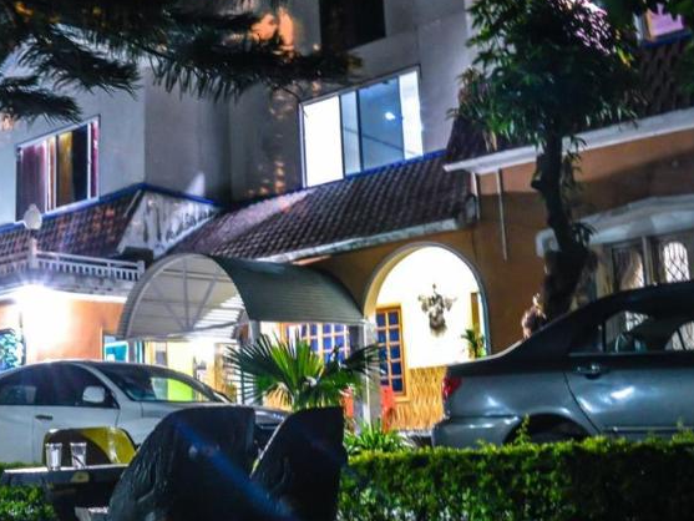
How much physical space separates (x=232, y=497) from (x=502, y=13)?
7.22 metres

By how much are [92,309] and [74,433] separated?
9.62 metres

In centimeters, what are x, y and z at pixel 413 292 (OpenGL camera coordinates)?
(123, -60, -1828)

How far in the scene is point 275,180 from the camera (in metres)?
18.9

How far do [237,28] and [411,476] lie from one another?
3.87 m

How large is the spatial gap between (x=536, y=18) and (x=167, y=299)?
8561 millimetres

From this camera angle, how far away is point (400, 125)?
1724 cm

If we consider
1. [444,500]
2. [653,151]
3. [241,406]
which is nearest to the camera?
[241,406]

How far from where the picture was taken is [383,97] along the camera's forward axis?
17.5 metres

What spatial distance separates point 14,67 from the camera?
20.7m

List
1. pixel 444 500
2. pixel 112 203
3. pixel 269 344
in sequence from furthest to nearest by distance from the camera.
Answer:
pixel 112 203 → pixel 269 344 → pixel 444 500

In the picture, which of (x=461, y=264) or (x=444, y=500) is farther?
(x=461, y=264)

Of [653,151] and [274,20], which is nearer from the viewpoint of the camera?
[653,151]

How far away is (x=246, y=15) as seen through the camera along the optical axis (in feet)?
25.9

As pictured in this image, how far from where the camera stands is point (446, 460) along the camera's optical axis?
6987 millimetres

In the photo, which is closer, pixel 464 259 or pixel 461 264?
pixel 464 259

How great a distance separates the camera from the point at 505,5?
10.6m

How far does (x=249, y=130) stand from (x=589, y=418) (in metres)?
13.0

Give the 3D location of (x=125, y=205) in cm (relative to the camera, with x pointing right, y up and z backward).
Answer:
(-434, 109, -1827)

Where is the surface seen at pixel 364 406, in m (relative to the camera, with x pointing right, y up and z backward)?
(0.26, -2.32, -15.20)

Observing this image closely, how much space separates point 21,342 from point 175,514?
13.4 metres

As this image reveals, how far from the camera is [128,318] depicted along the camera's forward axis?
15.6 metres

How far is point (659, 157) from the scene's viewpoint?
41.0 feet
